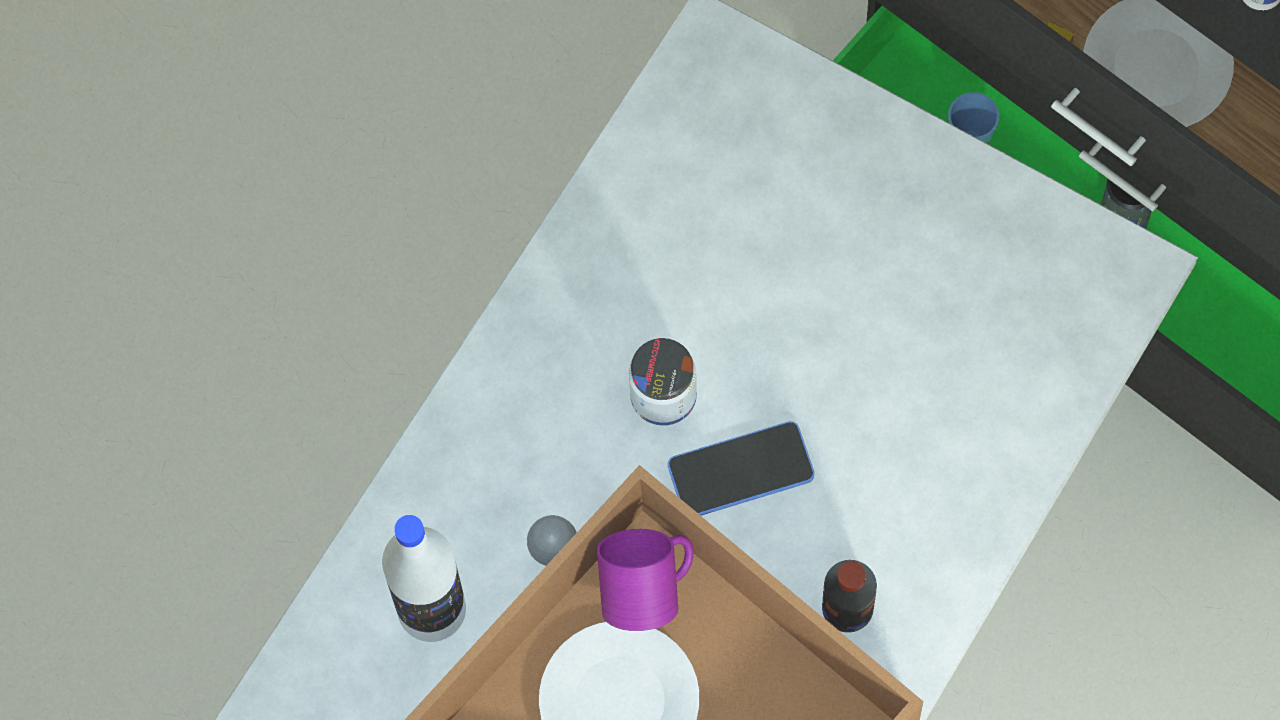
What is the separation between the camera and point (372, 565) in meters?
3.96

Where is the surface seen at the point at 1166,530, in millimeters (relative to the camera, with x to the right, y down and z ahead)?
(701, 227, 4758)

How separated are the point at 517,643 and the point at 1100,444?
3.884ft

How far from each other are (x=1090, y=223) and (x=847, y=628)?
0.56m

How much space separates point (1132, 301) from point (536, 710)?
819 mm

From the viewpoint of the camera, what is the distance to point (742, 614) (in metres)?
3.93

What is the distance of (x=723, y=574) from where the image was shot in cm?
392.7

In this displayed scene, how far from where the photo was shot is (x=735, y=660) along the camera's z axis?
3.91 m

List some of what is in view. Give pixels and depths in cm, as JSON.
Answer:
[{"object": "mug", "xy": [640, 578], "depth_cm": 383.4}, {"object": "bottle", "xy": [423, 581], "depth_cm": 373.7}]

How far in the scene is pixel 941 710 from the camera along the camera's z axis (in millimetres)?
4682

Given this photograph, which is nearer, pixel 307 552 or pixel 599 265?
pixel 599 265

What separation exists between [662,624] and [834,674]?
0.20 metres

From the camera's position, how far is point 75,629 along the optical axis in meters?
4.75

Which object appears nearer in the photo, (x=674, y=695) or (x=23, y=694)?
(x=674, y=695)

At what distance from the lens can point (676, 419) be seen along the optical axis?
3990mm

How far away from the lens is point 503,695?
3903 mm

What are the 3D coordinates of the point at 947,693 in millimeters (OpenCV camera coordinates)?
(403, 438, 4690)
